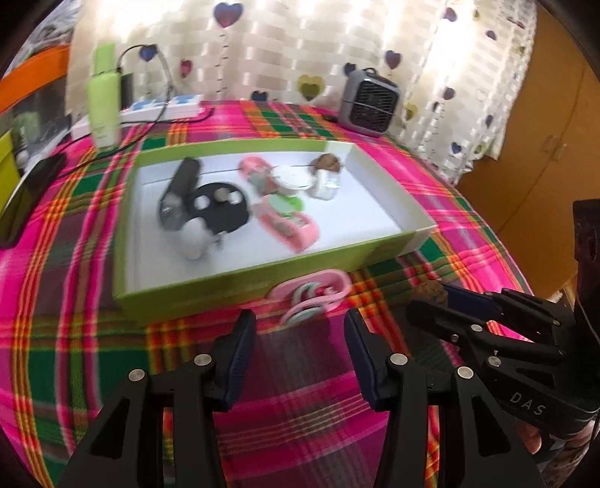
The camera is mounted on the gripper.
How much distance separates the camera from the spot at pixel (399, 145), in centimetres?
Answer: 45.9 centimetres
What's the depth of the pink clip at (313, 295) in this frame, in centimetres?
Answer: 13.7 centimetres
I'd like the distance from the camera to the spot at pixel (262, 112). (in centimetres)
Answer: 38.8 centimetres
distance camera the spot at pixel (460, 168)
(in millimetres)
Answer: 773 millimetres
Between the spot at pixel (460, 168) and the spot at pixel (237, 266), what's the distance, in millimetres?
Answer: 1012 millimetres
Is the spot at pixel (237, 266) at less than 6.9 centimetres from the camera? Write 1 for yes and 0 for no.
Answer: 0
